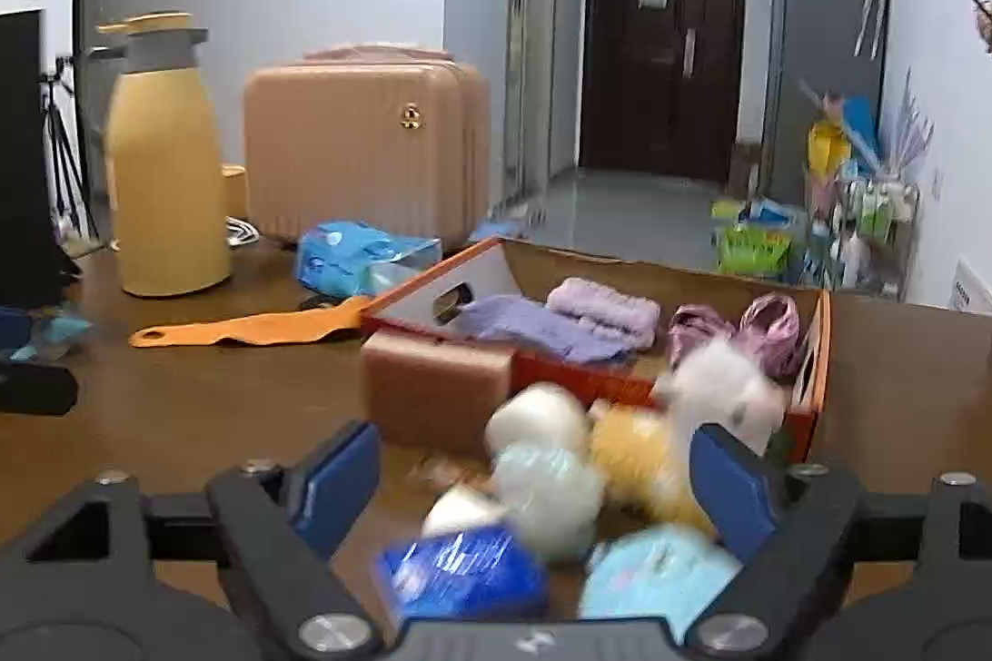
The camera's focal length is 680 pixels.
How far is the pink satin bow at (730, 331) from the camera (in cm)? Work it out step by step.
Physical span ≈ 10.9 cm
Edge pixels: (669, 325), (798, 338)
Span in the image = √((798 - 669)² + (338 - 325)²) = 130 px
Depth = focal length × physical span / span in the image = 680 × 10.9 / 130 = 57.0 cm
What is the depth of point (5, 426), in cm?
40.1
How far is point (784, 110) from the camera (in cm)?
292.0
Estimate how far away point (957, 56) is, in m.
1.58
